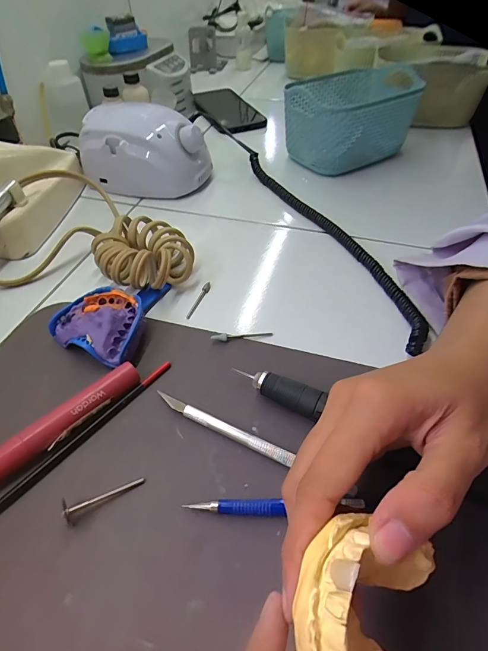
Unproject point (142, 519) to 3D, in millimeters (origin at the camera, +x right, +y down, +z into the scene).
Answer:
(-56, 107, 204)

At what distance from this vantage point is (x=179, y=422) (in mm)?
243

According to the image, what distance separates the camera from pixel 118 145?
0.413 metres

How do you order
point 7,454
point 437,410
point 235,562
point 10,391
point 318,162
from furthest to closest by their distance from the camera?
point 318,162, point 10,391, point 7,454, point 235,562, point 437,410

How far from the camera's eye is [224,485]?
215mm

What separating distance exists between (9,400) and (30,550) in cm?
10.8

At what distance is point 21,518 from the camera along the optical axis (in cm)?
20.6

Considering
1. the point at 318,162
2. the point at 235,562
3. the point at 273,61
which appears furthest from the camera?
the point at 273,61

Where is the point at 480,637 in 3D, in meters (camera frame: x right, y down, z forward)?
(0.111, 0.146, 0.173)

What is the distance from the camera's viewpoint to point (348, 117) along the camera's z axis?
1.334 ft

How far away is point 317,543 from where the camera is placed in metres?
0.130

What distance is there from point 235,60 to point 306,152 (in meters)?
0.499

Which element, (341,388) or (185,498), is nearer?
(341,388)

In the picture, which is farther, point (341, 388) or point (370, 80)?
point (370, 80)

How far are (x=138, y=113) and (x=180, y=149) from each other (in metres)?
0.072

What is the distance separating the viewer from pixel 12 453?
21.7 centimetres

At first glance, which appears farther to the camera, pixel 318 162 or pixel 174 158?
pixel 318 162

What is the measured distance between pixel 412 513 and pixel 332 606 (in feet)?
0.129

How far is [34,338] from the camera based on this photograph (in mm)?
300

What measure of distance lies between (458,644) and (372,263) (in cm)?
26.7

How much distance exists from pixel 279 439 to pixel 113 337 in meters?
0.142

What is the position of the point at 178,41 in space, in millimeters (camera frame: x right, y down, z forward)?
(-142, -613, 797)

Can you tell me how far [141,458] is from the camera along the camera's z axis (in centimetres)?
22.7
